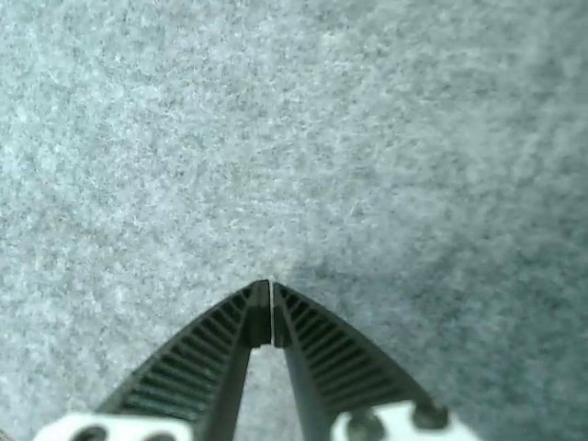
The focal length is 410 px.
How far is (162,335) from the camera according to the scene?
15.1cm

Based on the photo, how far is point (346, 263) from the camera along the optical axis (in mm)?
127

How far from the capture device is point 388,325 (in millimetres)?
123

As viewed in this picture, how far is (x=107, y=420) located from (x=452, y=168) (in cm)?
10.1

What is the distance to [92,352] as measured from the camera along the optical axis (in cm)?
16.2

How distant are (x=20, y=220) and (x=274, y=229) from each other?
11.5cm

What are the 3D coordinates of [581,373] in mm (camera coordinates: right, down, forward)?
(73, 38, 104)

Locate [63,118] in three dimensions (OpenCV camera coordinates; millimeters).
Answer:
(-91, -41, 165)

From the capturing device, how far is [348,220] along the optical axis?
0.414 feet

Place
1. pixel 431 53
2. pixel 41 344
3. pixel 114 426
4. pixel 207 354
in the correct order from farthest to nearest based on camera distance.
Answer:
pixel 41 344
pixel 431 53
pixel 207 354
pixel 114 426

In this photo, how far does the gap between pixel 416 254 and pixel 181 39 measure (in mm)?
108

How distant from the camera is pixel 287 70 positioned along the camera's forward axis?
5.23 inches

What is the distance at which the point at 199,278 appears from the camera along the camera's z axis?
0.476ft

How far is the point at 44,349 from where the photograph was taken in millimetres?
170

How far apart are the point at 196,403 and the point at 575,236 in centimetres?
9.9

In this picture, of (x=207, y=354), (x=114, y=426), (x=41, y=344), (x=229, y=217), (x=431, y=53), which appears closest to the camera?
(x=114, y=426)

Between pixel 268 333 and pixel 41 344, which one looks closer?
pixel 268 333

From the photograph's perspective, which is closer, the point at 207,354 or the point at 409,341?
the point at 207,354

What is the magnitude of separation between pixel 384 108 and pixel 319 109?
0.066 feet

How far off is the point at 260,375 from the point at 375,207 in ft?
0.220

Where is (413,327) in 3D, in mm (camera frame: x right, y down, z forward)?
(35, 31, 120)

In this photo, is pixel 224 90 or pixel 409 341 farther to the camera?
pixel 224 90

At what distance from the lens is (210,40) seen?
0.142m
